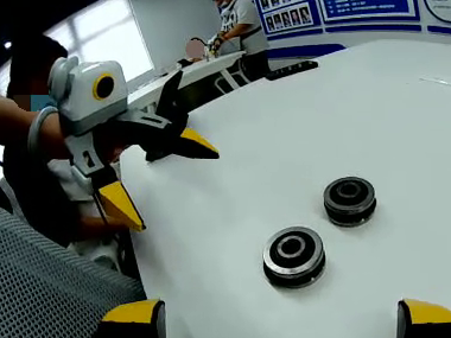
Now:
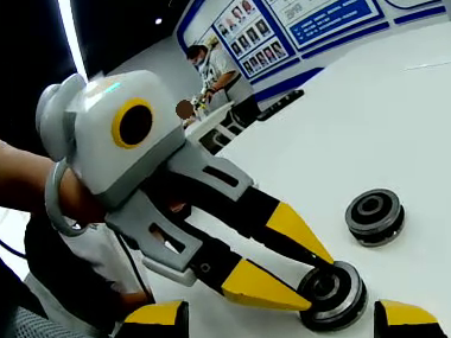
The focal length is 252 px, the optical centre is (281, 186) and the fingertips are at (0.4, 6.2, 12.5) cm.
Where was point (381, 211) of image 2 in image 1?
[356, 198]
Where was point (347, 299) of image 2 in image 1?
[307, 263]
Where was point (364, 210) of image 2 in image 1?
[342, 192]
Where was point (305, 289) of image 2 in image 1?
[272, 245]
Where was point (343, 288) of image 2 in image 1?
[306, 253]
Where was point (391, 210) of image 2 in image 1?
[365, 199]
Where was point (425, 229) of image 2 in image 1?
[390, 225]
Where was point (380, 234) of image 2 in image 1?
[350, 216]
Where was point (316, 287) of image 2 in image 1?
[282, 245]
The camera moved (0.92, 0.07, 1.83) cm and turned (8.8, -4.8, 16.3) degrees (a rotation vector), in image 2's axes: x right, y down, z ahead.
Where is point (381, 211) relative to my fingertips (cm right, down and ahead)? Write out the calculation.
Same point in image 1: (356, 198)
Lens distortion: small
With the camera's turn undone = (356, 198) rotated by (-8.8, 4.8, -16.3) degrees = (387, 212)
Shift in x = 387 - 381 = 6 px, too small to triangulate
Depth by eye ≈ 16.2 cm
Right of the camera ≈ 6.8 cm
Down from the camera ≈ 1.7 cm
From the fingertips = (right, down, depth) - fingertips = (6.8, 1.7, 16.2) - (0.4, 6.2, 12.5) = (6.4, -4.5, 3.7) cm
Between the fingers? no
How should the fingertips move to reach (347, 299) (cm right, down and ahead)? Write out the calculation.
Same point in image 1: (307, 263)
Lens distortion: too large to triangulate
Depth by eye ≈ 12.4 cm
Right of the camera ≈ 3.6 cm
Down from the camera ≈ 6.2 cm
From the fingertips = (right, down, depth) - fingertips = (3.6, 6.2, 12.4) - (0.4, 6.2, 12.5) = (3.2, 0.0, -0.1) cm
Between the fingers? maybe
